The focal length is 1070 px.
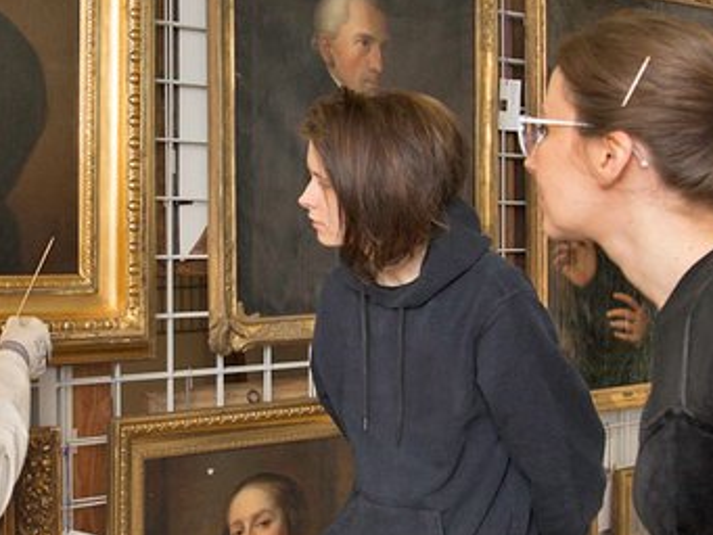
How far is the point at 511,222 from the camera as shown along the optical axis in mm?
2977

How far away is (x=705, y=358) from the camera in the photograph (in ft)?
3.52

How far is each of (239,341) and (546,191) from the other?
42.6 inches

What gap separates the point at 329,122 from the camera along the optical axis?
5.50ft

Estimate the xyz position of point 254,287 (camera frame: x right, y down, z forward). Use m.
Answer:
(-0.23, 0.04, 2.34)

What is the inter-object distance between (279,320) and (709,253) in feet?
4.29

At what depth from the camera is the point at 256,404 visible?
239 cm

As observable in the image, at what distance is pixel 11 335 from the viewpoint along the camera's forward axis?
1.86 metres

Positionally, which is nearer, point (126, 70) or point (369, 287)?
point (369, 287)

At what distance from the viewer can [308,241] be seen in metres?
2.42

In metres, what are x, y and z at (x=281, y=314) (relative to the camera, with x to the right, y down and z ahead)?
(-0.17, 0.11, 2.38)

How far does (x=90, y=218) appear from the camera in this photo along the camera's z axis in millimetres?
2089

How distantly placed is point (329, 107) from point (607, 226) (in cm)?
55

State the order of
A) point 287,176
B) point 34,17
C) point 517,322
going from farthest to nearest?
point 287,176 > point 34,17 > point 517,322

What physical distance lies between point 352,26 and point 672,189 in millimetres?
1386

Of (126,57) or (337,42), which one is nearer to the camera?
(126,57)

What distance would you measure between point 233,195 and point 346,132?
0.68 meters

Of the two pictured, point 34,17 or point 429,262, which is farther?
point 34,17

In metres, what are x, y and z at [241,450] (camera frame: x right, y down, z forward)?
(-0.26, 0.41, 2.36)

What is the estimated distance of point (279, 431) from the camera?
242 centimetres

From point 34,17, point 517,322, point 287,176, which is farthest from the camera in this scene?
point 287,176

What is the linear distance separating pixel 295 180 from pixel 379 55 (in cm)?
40

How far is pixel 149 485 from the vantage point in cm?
222
